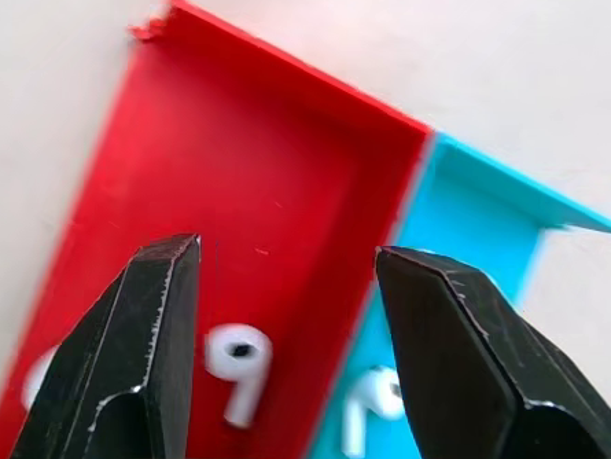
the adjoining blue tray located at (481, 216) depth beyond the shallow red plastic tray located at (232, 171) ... 26mm
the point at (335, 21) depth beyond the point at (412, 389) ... 61mm
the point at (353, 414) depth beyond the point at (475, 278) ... 76mm
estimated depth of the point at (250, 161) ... 145mm
